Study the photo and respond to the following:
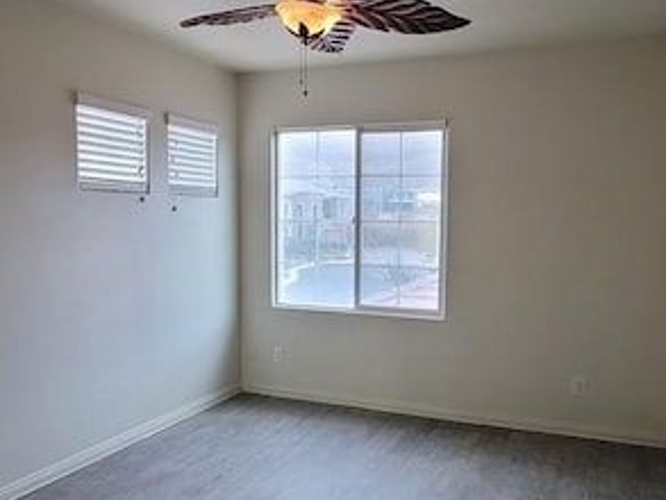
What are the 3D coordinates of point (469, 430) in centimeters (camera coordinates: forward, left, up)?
(454, -100, -132)

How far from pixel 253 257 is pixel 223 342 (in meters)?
0.75

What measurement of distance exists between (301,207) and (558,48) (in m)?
2.30

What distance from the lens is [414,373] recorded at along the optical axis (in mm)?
4901

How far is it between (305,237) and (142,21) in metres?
2.06

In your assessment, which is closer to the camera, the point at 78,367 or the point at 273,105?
the point at 78,367

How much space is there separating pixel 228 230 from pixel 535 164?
2.51 meters

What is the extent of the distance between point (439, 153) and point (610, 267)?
57.5 inches

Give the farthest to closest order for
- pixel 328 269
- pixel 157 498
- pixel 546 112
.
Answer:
pixel 328 269 > pixel 546 112 > pixel 157 498

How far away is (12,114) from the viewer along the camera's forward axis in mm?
3477

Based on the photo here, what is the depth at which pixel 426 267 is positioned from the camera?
16.0 feet

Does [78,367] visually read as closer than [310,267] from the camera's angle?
Yes

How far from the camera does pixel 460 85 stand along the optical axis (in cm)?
465

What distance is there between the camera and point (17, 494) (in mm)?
3510

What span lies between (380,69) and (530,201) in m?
1.52

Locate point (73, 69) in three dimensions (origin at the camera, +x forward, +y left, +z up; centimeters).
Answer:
(384, 150, 105)

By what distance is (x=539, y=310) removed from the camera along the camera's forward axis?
447cm

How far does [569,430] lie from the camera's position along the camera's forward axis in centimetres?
441

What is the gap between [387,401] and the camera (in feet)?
16.4

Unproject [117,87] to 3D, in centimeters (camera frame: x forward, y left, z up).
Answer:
(417, 136, 103)

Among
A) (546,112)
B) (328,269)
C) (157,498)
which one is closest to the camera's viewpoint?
(157,498)

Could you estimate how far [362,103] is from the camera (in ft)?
16.3

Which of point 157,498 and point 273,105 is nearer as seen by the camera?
point 157,498
